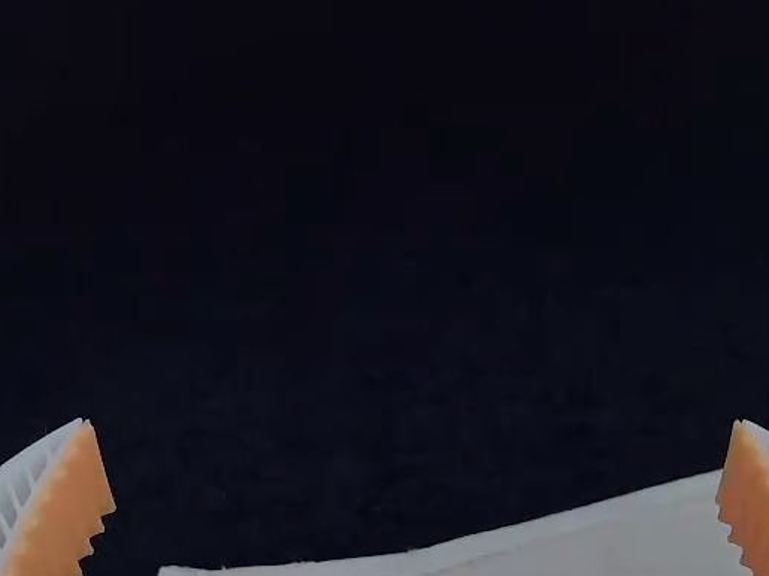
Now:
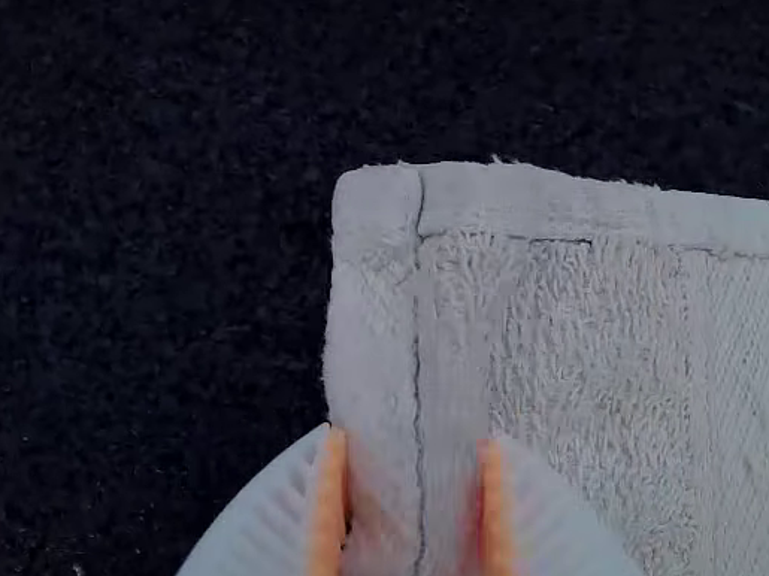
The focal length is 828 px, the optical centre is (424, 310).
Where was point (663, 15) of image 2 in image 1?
[332, 466]
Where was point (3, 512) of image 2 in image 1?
out of view
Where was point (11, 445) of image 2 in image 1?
out of view
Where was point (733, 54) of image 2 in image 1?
[373, 477]
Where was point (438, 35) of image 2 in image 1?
[221, 501]
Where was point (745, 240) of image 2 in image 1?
[385, 572]
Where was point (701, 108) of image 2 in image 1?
[351, 512]
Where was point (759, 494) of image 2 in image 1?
out of view
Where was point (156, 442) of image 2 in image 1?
out of view
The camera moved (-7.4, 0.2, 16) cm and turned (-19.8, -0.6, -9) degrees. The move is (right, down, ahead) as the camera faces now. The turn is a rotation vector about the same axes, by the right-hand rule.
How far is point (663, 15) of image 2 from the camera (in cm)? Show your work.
In image 1: (332, 466)
Lens distortion: too large to triangulate
Depth ≈ 13.6 cm
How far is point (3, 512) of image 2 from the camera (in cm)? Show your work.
In image 1: out of view, so can't triangulate
Depth ≈ 10.2 cm
